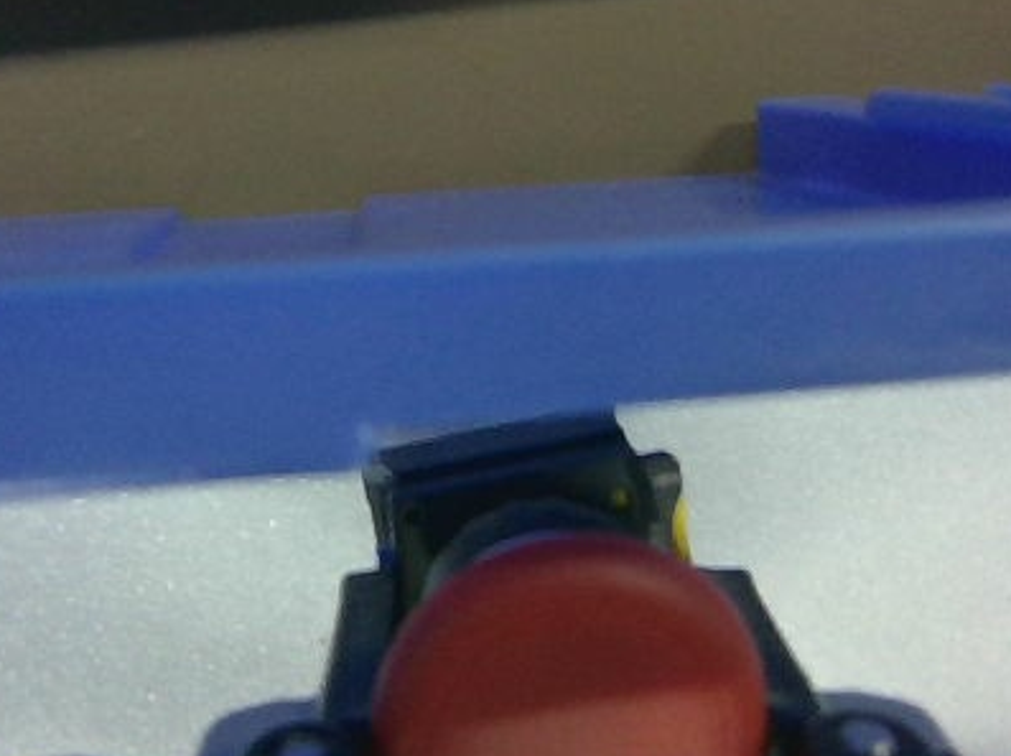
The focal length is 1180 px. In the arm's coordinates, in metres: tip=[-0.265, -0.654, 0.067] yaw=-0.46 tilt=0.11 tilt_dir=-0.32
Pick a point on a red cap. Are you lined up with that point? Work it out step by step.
Red cap: at (569, 688)
Spot straight below the gripper: (545, 640)
Error right in the image ≈ -0.005 m, ignoring height (the point only appears right of the landing spot because of the viewpoint)
Error up in the image ≈ 0.014 m, ignoring height (the point only appears below the landing spot because of the viewpoint)
Image right, in the arm's axes = (cos(yaw), sin(yaw)) = (cos(-0.46), sin(-0.46)) = (0.896, -0.444)
Image up, in the arm's axes = (-sin(yaw), cos(yaw)) = (0.444, 0.896)
Move = error right × image right + error up × image up = -0.005 × (0.896, -0.444) + 0.014 × (0.444, 0.896) = (0.002, 0.015) m
New position = tip + move = (-0.265, -0.654) + (0.002, 0.015) = (-0.263, -0.639) m
Distance to move = √(0.002² + 0.015²) = 0.015 m
Lined up (within 0.02 m)? 0.015 < 0.02, so yes
